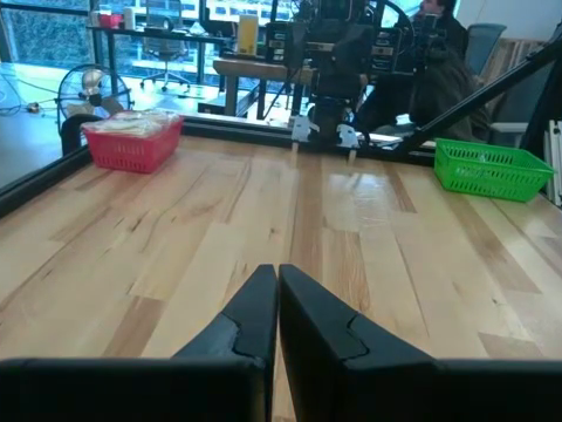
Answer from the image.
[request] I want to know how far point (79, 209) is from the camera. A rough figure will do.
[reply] Approx. 45 centimeters.
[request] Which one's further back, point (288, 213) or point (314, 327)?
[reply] Point (288, 213).
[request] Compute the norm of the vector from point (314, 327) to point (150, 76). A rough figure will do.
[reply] Approx. 434 centimeters.
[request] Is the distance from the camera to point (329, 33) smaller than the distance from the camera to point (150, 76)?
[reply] Yes.
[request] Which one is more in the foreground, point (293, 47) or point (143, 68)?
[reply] Point (293, 47).
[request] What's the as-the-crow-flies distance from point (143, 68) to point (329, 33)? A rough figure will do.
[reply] Approx. 390 centimeters.
